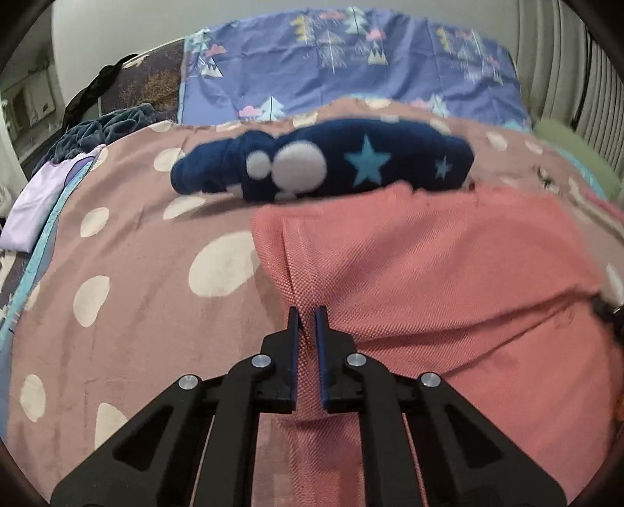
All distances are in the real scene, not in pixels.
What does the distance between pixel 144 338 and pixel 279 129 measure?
1.583 feet

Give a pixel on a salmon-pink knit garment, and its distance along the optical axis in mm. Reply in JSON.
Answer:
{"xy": [429, 281], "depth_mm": 148}

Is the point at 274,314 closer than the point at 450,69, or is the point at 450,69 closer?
the point at 274,314

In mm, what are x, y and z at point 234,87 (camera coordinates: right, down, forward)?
(-253, -565, 648)

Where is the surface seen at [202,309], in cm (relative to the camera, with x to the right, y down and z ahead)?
(-7.8, 4.1, 16.2)

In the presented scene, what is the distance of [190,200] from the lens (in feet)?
1.000

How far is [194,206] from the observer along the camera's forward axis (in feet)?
0.967

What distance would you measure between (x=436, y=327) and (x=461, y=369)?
3.5cm

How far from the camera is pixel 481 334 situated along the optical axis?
12.5 cm

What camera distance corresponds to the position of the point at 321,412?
0.100 m

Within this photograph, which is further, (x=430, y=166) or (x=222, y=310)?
(x=430, y=166)

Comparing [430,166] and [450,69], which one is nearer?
[430,166]

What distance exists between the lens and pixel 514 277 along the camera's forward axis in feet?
0.474

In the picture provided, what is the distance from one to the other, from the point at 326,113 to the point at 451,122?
305 mm

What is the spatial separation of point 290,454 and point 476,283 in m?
0.166

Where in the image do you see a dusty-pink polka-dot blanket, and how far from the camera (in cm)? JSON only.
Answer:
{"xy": [136, 273], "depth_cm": 20.2}

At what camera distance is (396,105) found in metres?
0.461

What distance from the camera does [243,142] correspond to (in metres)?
0.244

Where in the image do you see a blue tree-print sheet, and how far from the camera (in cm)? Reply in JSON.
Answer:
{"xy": [351, 66], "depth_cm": 63.3}

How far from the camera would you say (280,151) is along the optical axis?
0.777 ft

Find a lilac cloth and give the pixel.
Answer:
(35, 211)
